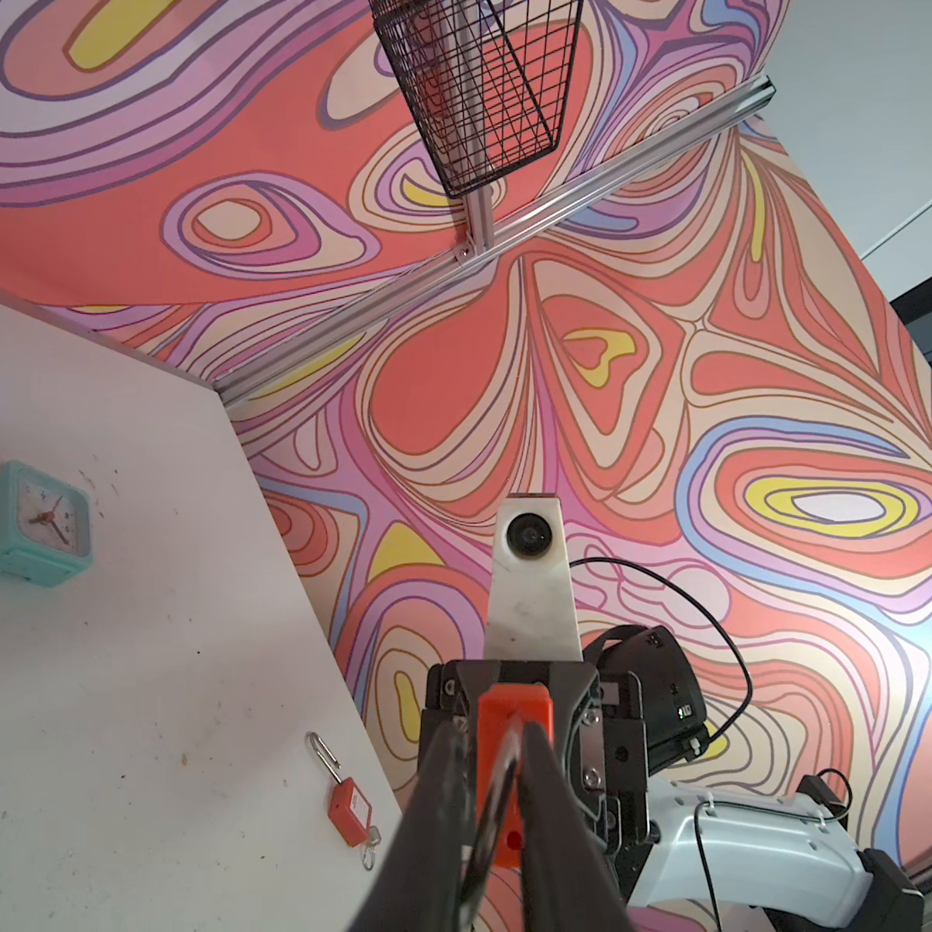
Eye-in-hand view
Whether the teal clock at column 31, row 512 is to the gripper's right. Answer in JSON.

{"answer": false}

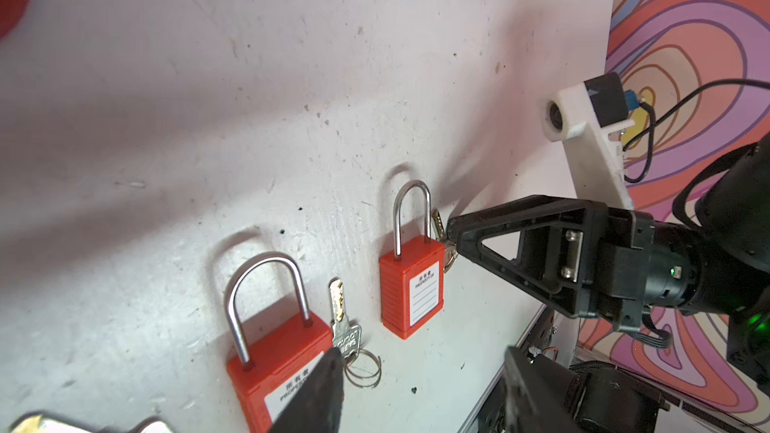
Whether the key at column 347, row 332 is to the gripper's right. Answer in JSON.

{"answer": false}

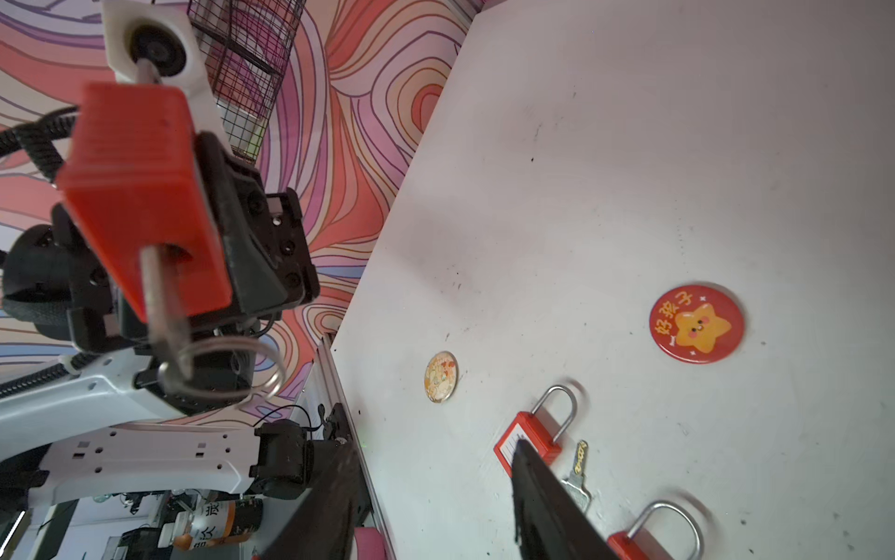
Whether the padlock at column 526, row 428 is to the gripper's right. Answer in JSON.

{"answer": true}

